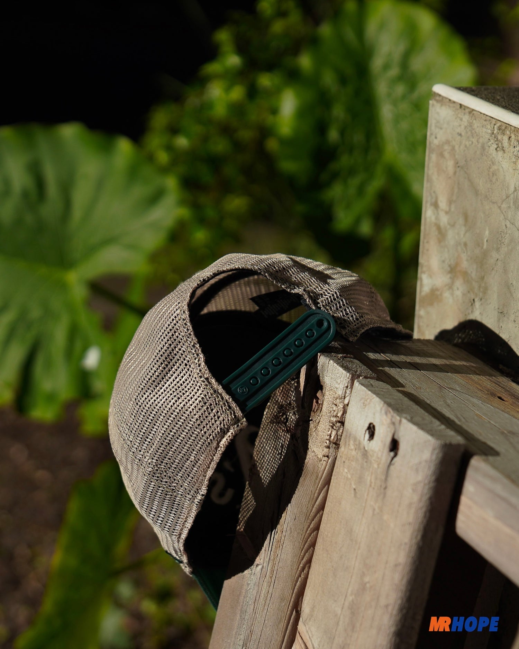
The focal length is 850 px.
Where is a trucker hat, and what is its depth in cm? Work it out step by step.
Position in the image: (205, 396)
Opposite edges: (148, 521), (290, 256)
Size in pixels = √((290 - 148)² + (521 - 256)²) = 301 px
Actual size ≈ 19.2 cm
Depth = focal length × actual size / size in pixels = 850 × 19.2 / 301 = 54.2 cm
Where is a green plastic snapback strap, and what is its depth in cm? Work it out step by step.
Position in the image: (280, 358)
Opposite edges: (233, 398), (331, 316)
Size in pixels = √((331 - 233)² + (398 - 316)²) = 128 px
Actual size ≈ 7.5 cm
Depth = focal length × actual size / size in pixels = 850 × 7.5 / 128 = 49.8 cm
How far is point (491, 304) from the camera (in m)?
0.598
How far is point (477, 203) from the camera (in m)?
0.596
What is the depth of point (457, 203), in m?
0.622
